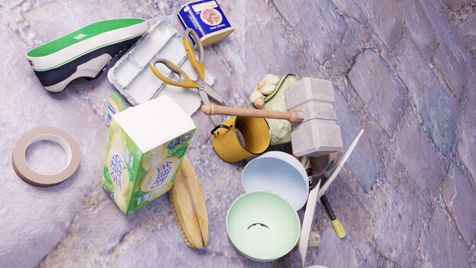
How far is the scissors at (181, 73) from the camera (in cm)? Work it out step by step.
Opposite edges: (191, 28), (224, 104)
Actual size across the view ≈ 18.3 cm
Size in pixels = √((224 - 191)² + (104 - 28)²) = 83 px
Focal length ≈ 340 px
Distance from the camera = focal length × actual size / size in pixels = 340 × 18.3 / 83 = 75.0 cm
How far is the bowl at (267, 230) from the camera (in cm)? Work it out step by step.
Opposite edges: (226, 226), (300, 226)
Actual size across the view ≈ 15.6 cm
Size in pixels = 300 - 226 = 74 px
Distance from the camera = focal length × actual size / size in pixels = 340 × 15.6 / 74 = 71.7 cm
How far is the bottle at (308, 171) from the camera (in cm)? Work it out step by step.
Opposite edges: (292, 151), (311, 190)
Actual size across the view ≈ 10.5 cm
Size in pixels = √((311 - 292)² + (190 - 151)²) = 43 px
Distance from the camera = focal length × actual size / size in pixels = 340 × 10.5 / 43 = 83.0 cm
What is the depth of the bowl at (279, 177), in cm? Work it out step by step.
Opposite edges: (243, 168), (308, 192)
Actual size across the view ≈ 15.5 cm
Size in pixels = √((308 - 243)² + (192 - 168)²) = 69 px
Distance from the camera = focal length × actual size / size in pixels = 340 × 15.5 / 69 = 76.4 cm
